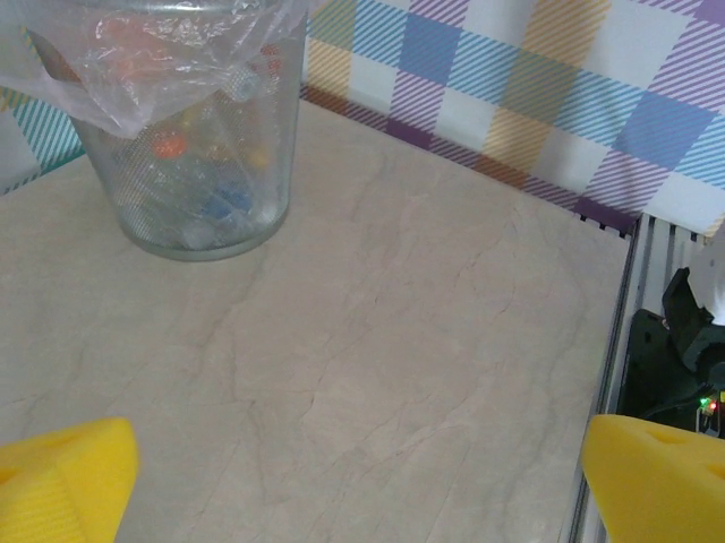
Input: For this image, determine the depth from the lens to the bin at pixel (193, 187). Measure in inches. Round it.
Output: Estimated at 17 inches.
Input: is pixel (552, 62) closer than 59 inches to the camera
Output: Yes
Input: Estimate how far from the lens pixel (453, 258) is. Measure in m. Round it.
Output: 0.56 meters.
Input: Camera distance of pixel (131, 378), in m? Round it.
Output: 0.41 meters, roughly.
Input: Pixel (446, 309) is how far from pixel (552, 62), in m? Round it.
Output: Looks like 0.39 meters.
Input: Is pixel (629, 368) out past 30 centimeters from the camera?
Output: Yes
